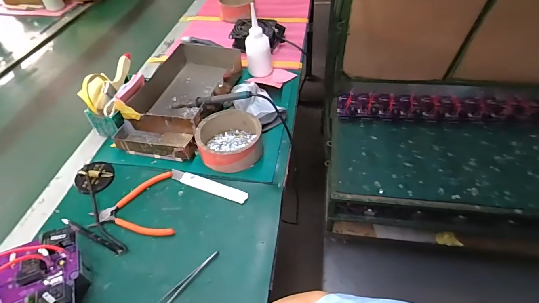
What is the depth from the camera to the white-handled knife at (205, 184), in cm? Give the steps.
Opposite edges: (171, 173), (247, 199)
True size parallel to the image plane: about 14.6 cm
Size in pixels = sqrt((247 - 171)^2 + (199 - 173)^2) = 80 px
Focal length: about 300 px
Depth = focal length * true size / size in pixels = 300 * 14.6 / 80 = 54.8 cm
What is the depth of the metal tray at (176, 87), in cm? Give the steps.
Opposite edges: (223, 47), (147, 131)
True size parallel to the image plane: about 26.2 cm
Size in pixels = sqrt((223 - 147)^2 + (131 - 47)^2) = 113 px
Depth = focal length * true size / size in pixels = 300 * 26.2 / 113 = 69.6 cm
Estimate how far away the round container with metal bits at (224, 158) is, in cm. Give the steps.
Opposite edges: (194, 139), (262, 139)
True size parallel to the image plane: about 13.1 cm
Size in pixels = 262 - 194 = 68 px
Depth = focal length * true size / size in pixels = 300 * 13.1 / 68 = 57.8 cm
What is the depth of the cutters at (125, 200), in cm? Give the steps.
Opposite edges: (100, 221), (172, 172)
True size parallel to the image plane: about 15.0 cm
Size in pixels = sqrt((172 - 100)^2 + (221 - 172)^2) = 87 px
Depth = focal length * true size / size in pixels = 300 * 15.0 / 87 = 51.7 cm
